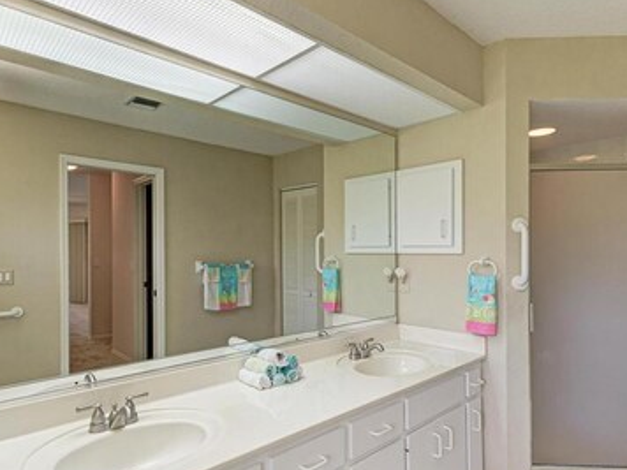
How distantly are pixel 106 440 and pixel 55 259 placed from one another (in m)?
0.65

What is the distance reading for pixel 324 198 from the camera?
2517 millimetres

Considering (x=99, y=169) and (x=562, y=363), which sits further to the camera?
(x=562, y=363)

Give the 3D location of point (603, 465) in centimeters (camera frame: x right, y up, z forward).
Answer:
(162, -131, 251)

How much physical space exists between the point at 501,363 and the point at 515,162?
1.07 m

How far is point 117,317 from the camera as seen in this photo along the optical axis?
5.27 ft

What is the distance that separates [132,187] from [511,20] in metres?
1.99

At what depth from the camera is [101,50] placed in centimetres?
150

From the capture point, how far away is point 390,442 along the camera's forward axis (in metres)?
1.73

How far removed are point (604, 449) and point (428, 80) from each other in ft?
7.50

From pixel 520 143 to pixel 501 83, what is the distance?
1.10 feet

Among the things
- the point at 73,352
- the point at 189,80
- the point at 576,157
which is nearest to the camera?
the point at 73,352

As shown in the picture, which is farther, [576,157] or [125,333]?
[576,157]

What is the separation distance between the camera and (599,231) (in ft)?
8.47

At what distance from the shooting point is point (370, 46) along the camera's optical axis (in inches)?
67.1

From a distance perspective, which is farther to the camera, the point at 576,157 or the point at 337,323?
the point at 576,157

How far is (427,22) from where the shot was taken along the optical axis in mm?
2040

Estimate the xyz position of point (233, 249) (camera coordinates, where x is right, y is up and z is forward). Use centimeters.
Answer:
(-40, -7, 206)

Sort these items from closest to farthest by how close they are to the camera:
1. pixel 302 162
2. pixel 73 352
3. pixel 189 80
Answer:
pixel 73 352
pixel 189 80
pixel 302 162

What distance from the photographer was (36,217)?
1414 mm

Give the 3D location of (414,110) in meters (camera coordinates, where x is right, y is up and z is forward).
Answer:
(0.56, 0.70, 2.47)

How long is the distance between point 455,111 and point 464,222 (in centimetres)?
64

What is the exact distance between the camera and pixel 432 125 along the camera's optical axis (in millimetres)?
2664
